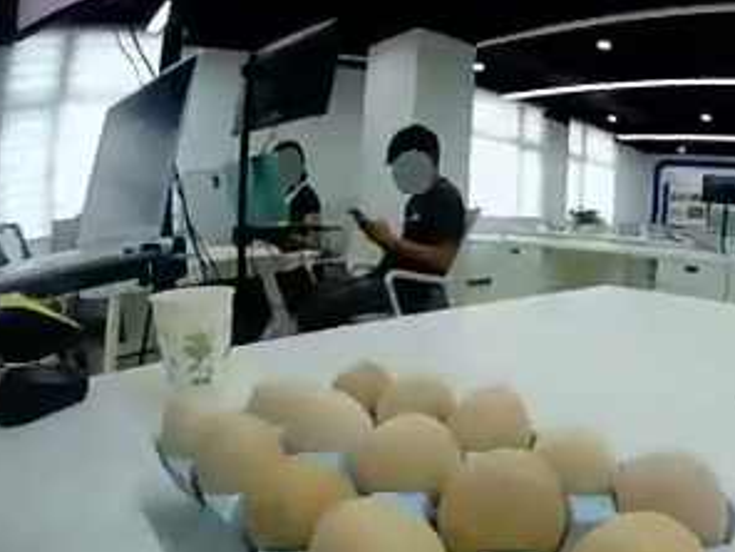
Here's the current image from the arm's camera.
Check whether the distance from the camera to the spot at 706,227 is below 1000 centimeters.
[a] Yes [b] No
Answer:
a
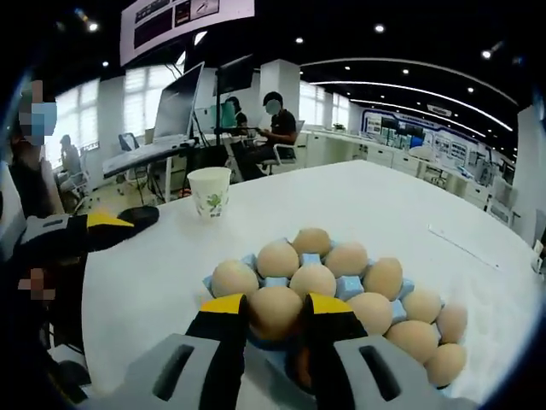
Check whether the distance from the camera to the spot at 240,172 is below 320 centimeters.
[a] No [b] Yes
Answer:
b
